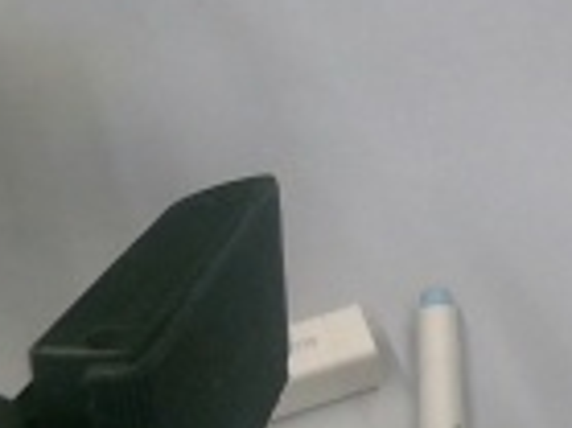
[request] Next, the distance between the point at <327, 207> and the point at <405, 323>. Measure in cm. Answer in a sentence.
[reply] The point at <327, 207> and the point at <405, 323> are 5.7 cm apart.
[request] Depth of the point at <117, 236> from the viewer (cm)? Answer in a sentence.
[reply] In this image, the depth of the point at <117, 236> is roughly 32.7 cm.
[request] 40 cm: is the point at <512, 187> farther than that from the camera? True or false?
[reply] False.
[request] Which one is more in the foreground, the point at <327, 207> or the point at <170, 92>? Answer in a sentence.
[reply] Weighing the point at <327, 207> against the point at <170, 92> for camera distance, the nearer is the point at <327, 207>.
[request] Depth reading at the point at <405, 323> (cm)? Answer in a sentence.
[reply] The distance between the lens and the point at <405, 323> is 28.4 cm.
[request] How far does the camera sit from the point at <18, 22> (cm)? Answer in a sentence.
[reply] The camera sees the point at <18, 22> at a depth of 42.1 cm.
[request] I'd like to know the distance between the point at <512, 187> and the point at <524, 240>. Measure in cm. Answer in a sentence.
[reply] Measured in 3D, the distance from the point at <512, 187> to the point at <524, 240> is 2.5 cm.
[request] what depth is the point at <524, 240> at
Measure in cm. Tell me briefly.
[reply] The point at <524, 240> sits 29.8 cm from the camera.
